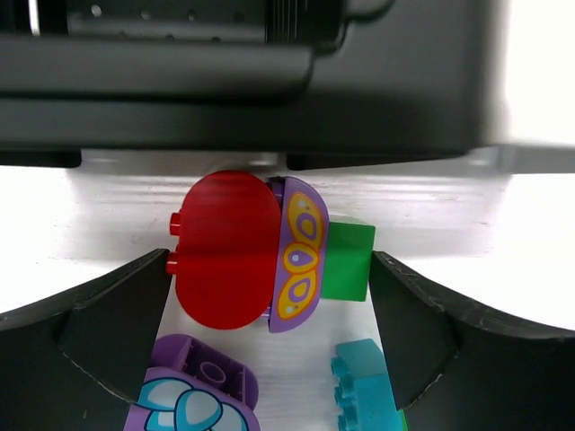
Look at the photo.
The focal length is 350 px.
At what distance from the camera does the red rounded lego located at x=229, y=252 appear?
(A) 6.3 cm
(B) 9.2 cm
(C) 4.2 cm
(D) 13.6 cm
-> D
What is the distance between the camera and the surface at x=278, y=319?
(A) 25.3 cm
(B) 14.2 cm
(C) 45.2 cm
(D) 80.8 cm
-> B
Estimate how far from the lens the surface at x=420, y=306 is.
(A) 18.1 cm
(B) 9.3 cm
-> B
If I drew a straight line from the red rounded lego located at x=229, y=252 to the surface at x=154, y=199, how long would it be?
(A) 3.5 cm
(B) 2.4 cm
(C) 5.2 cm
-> C
